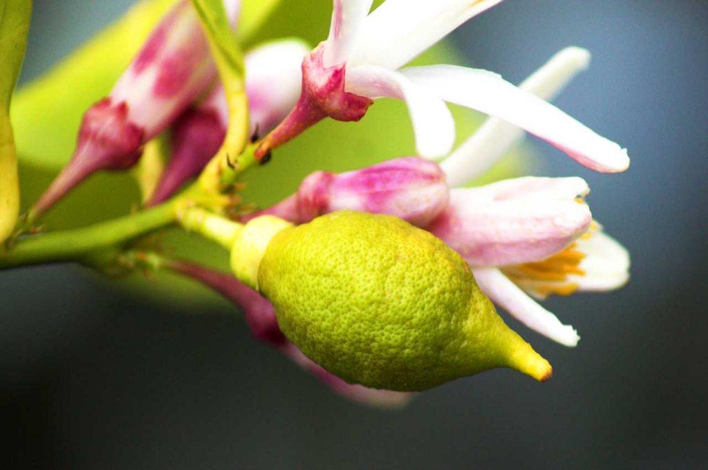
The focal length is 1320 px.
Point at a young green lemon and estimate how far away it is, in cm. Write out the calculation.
Position in the image: (379, 301)
Edges: (234, 239), (549, 372)
Size in pixels = sqrt((549 - 234)^2 + (372 - 239)^2) = 342 px
Real size: about 2.7 cm
Distance from the camera = focal length * real size / size in pixels = 1320 * 2.7 / 342 = 10.4 cm
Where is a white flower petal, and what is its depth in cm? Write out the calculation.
Position in the image: (521, 112)
Edges: (406, 69), (627, 163)
Size in pixels = sqrt((627 - 406)^2 + (163 - 69)^2) = 240 px
Real size: about 2.0 cm
Distance from the camera = focal length * real size / size in pixels = 1320 * 2.0 / 240 = 11.0 cm
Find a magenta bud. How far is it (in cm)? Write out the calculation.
Position in the image: (371, 193)
Edges: (247, 217), (447, 186)
Size in pixels = sqrt((447 - 247)^2 + (217 - 186)^2) = 202 px
Real size: about 1.8 cm
Distance from the camera = focal length * real size / size in pixels = 1320 * 1.8 / 202 = 11.8 cm
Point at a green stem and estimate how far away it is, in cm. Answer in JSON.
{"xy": [210, 226], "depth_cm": 11.9}
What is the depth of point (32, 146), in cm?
15.1
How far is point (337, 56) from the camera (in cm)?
11.1
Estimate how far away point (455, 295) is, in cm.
10.5
